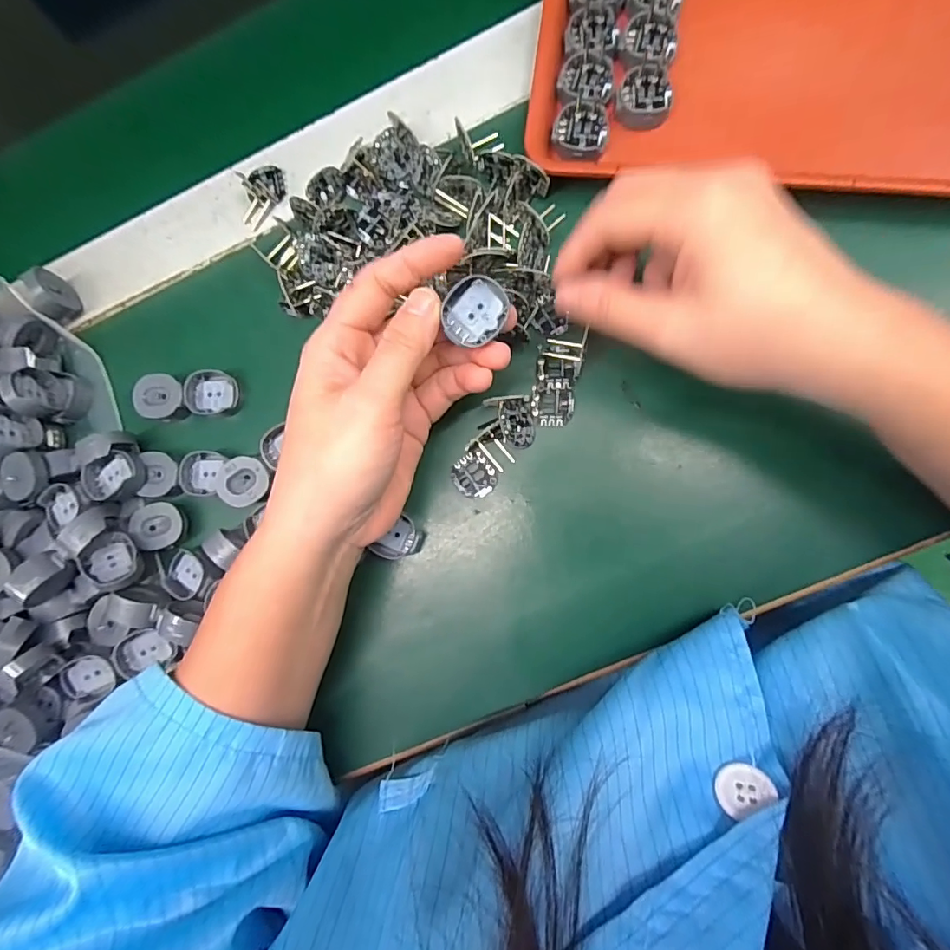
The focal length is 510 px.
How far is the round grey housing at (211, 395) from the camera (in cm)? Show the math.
Opposite edges: (183, 394), (240, 394)
Actual size ≈ 3.3 cm
Size in pixels = 240 − 183 = 57 px
Distance from the camera = focal length × actual size ÷ size in pixels = 510 × 3.3 ÷ 57 = 29.5 cm
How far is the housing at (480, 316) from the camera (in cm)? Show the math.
Opposite edges: (475, 275), (475, 348)
Actual size ≈ 3.0 cm
Size in pixels = 348 − 275 = 73 px
Distance from the camera = focal length × actual size ÷ size in pixels = 510 × 3.0 ÷ 73 = 21.0 cm
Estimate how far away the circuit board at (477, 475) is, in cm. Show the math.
Opposite edges: (460, 458), (492, 492)
Actual size ≈ 2.5 cm
Size in pixels = √((492 − 460)² + (492 − 458)²) = 47 px
Distance from the camera = focal length × actual size ÷ size in pixels = 510 × 2.5 ÷ 47 = 27.1 cm
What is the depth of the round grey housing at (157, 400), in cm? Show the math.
Opposite edges: (131, 397), (183, 397)
Actual size ≈ 3.0 cm
Size in pixels = 183 − 131 = 52 px
Distance from the camera = focal length × actual size ÷ size in pixels = 510 × 3.0 ÷ 52 = 29.4 cm
